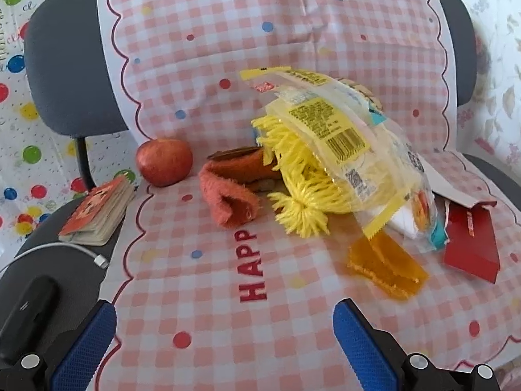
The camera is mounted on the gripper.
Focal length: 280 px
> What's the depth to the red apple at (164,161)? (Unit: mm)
The z-distance from the camera to the red apple at (164,161) is 355 mm.
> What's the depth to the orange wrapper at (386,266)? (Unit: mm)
The z-distance from the camera to the orange wrapper at (386,266) is 204 mm.
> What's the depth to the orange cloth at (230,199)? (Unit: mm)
The z-distance from the camera to the orange cloth at (230,199) is 257 mm.
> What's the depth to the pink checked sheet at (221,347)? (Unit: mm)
The z-distance from the camera to the pink checked sheet at (221,347) is 193 mm.
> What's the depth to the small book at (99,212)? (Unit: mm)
The z-distance from the camera to the small book at (99,212) is 305 mm.
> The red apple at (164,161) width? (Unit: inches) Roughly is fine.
The red apple at (164,161) is approximately 3 in in width.
